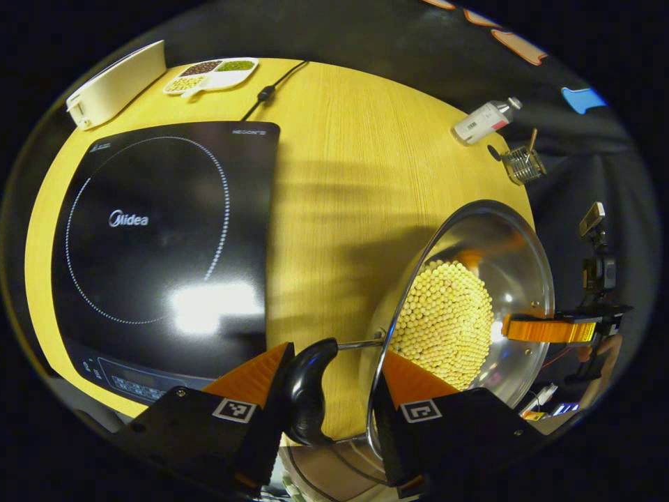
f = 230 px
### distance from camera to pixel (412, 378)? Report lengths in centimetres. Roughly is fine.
9 centimetres

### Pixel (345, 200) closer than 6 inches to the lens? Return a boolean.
false

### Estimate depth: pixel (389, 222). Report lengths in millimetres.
267 millimetres

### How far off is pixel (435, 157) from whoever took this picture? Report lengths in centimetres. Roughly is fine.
32 centimetres

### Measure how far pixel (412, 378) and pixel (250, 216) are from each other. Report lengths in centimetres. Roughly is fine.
18 centimetres

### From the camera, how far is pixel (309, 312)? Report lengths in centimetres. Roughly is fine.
22 centimetres

